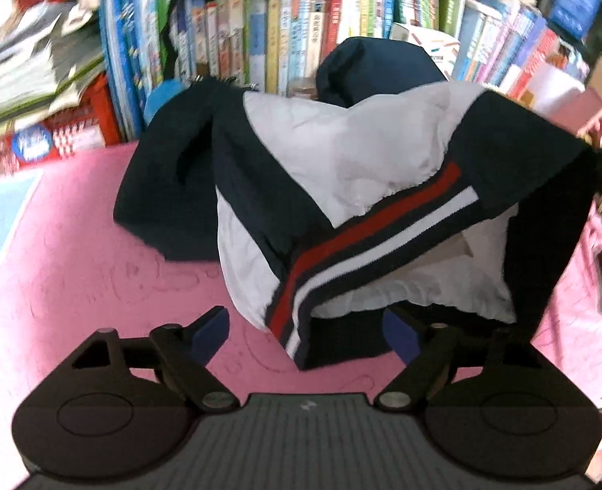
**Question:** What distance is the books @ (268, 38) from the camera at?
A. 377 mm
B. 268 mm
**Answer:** A. 377 mm

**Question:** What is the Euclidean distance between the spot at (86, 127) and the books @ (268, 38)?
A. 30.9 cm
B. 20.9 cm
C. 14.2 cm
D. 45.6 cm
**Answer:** A. 30.9 cm

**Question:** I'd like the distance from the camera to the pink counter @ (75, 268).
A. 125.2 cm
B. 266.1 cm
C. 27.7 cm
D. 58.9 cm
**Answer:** C. 27.7 cm

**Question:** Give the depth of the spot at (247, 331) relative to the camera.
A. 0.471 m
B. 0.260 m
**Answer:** B. 0.260 m

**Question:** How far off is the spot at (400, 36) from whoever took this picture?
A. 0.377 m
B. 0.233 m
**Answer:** A. 0.377 m

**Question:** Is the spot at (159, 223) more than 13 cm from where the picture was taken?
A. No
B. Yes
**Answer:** B. Yes

